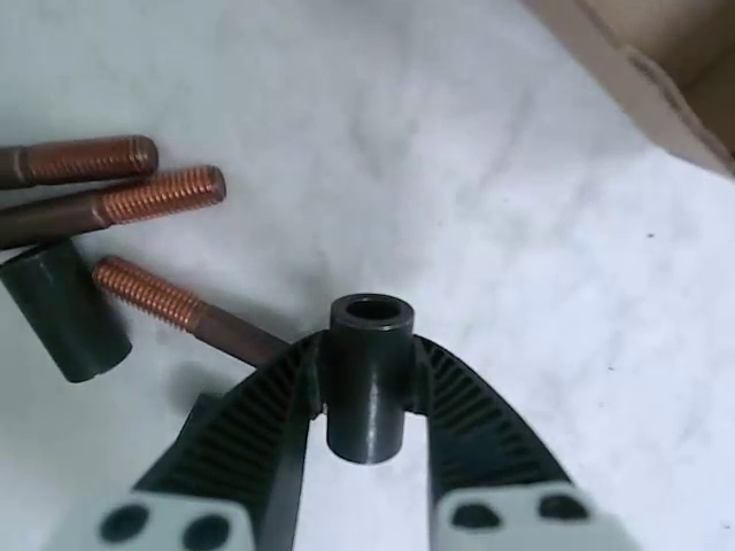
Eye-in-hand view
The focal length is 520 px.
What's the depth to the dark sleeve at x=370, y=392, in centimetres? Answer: 11.8 centimetres
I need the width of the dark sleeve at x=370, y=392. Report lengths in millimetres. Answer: 20 millimetres
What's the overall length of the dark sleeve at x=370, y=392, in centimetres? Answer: 4.1 centimetres
